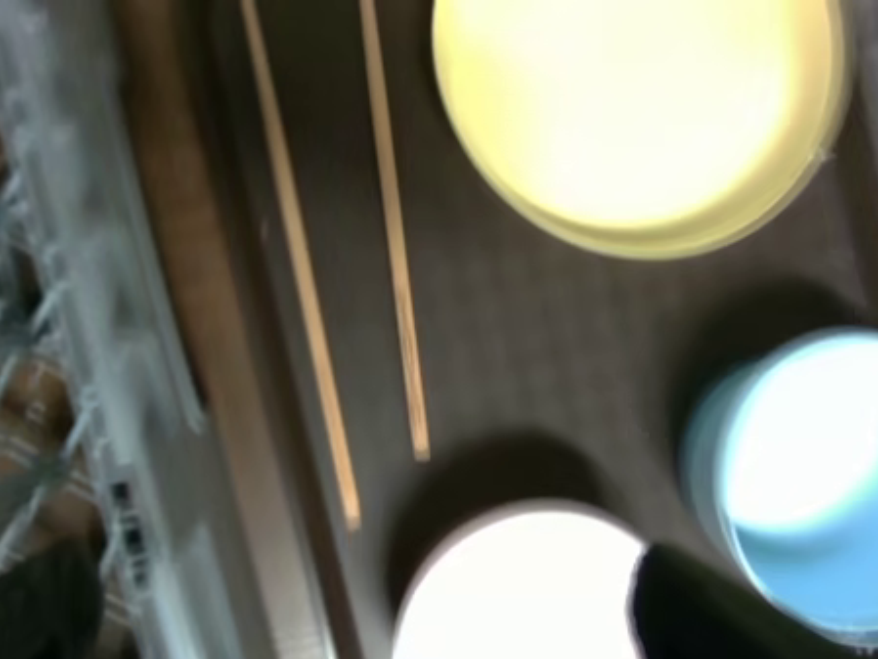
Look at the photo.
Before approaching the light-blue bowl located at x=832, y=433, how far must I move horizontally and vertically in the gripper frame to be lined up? It's 8.8 in right and 3.6 in down.
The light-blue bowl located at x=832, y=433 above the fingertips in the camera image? Yes.
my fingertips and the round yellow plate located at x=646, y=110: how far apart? Estimated at 11.0 in.
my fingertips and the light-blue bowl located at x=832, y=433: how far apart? Estimated at 11.8 in.
